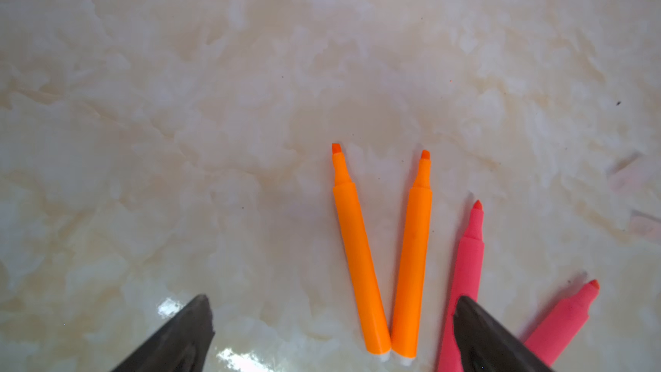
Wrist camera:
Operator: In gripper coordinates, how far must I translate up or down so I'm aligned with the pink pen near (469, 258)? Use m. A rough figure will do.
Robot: 0.04 m down.
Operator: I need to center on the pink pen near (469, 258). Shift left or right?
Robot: Right.
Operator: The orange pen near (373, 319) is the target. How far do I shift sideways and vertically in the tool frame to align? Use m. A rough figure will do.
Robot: 0.03 m right and 0.06 m down.
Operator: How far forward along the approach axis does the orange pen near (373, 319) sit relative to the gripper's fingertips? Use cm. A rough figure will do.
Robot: 4 cm.
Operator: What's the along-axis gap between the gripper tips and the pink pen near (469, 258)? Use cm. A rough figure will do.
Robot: 6 cm.
